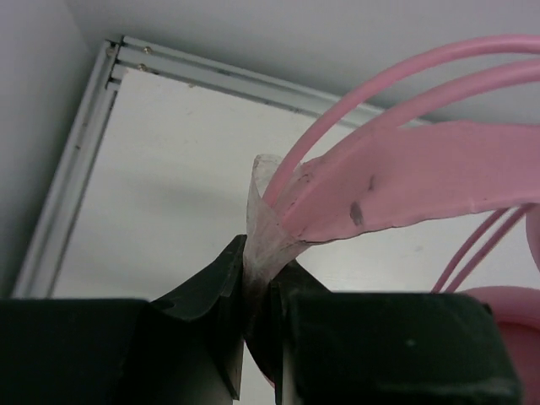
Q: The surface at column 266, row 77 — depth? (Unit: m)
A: 0.509
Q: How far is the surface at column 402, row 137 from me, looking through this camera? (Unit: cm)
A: 9.9
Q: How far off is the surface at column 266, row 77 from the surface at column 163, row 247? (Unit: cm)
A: 29.6
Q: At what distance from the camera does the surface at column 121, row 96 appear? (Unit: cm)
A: 44.3
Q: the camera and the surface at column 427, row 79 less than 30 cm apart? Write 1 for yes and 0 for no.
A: 0
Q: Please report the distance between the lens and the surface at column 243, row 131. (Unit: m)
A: 0.465
